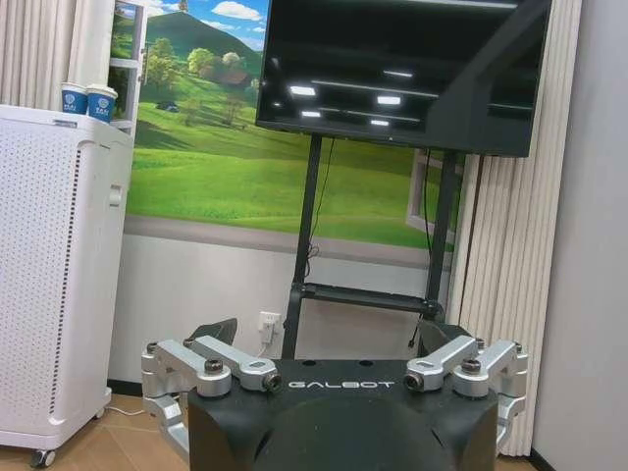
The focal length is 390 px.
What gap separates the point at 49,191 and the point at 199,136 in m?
0.636

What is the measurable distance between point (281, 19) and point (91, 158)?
79.1cm

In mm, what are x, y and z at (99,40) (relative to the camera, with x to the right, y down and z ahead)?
(-813, -771, 1482)

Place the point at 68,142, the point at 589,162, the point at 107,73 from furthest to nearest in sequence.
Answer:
1. the point at 107,73
2. the point at 589,162
3. the point at 68,142

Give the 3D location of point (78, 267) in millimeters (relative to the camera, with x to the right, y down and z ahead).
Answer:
(-693, 87, 1146)

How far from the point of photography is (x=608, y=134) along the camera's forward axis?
129.1 centimetres

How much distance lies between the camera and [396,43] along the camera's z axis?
133.0cm

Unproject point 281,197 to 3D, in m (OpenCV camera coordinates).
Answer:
(-0.114, -0.170, 1.603)

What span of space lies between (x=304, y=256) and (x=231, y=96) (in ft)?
2.404

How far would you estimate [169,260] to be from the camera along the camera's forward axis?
5.312 ft

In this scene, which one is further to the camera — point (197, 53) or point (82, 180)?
point (197, 53)

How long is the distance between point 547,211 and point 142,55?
1.731 m

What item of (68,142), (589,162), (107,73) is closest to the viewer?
(68,142)

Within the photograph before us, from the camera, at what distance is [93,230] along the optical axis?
1197mm

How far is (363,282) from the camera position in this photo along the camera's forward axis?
161.8 cm

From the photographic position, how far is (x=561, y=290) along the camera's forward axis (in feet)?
4.700

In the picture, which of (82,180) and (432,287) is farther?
(432,287)

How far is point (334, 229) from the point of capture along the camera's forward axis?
5.272 ft

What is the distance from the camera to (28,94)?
56.94 inches

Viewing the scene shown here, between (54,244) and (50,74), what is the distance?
2.477 ft

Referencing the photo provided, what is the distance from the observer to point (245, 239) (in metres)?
1.612

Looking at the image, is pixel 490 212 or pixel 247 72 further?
pixel 247 72

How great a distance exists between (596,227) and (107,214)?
1.653 m
